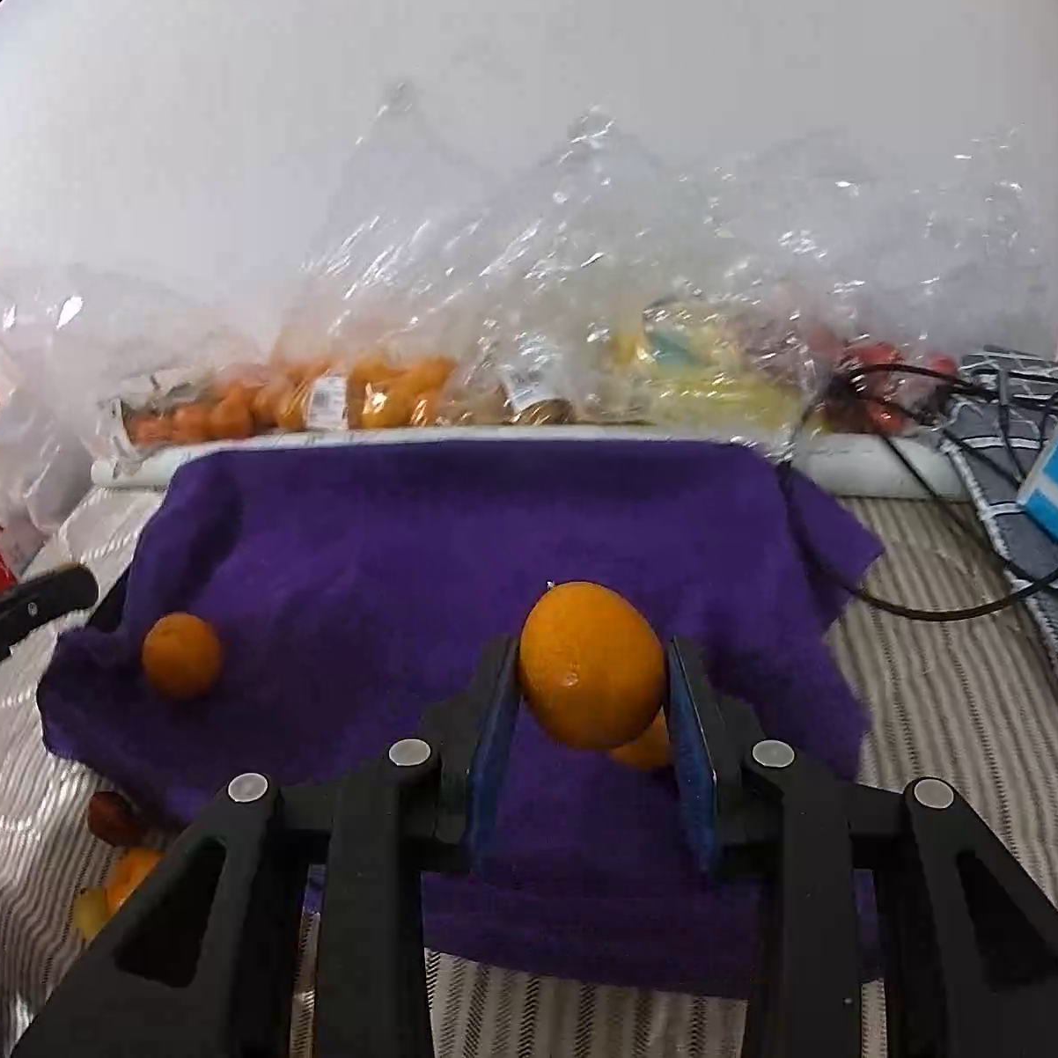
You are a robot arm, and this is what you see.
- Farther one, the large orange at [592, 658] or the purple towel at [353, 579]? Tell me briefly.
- The purple towel is the farther one.
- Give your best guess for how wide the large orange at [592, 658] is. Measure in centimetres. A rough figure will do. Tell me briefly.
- About 3 cm, judging by the image.
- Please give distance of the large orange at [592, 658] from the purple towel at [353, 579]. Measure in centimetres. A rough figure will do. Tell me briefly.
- Straight line: 18 cm.
